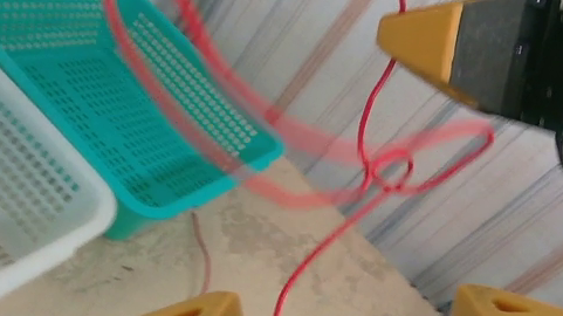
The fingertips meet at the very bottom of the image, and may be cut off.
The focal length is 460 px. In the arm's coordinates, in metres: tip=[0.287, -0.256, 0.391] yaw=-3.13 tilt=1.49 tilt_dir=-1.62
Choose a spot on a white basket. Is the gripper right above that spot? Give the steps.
White basket: at (41, 201)
Spot straight below the gripper: below the image
Error right in the image ~ -0.113 m
Error up in the image ~ 0.256 m
Image right, in the arm's axes = (cos(yaw), sin(yaw)) = (cos(-3.13), sin(-3.13)) = (-1.000, -0.012)
Image up, in the arm's axes = (-sin(yaw), cos(yaw)) = (0.012, -1.000)
Move = error right * image right + error up * image up = -0.113 * (-1.000, -0.012) + 0.256 * (0.012, -1.000) = (0.116, -0.255) m
New position = tip + move = (0.287, -0.256) + (0.116, -0.255) = (0.403, -0.511) m
Distance to move = sqrt(0.116**2 + (-0.255)**2) = 0.280 m
Lined up (within 0.02 m)? 0.280 >= 0.02, so no
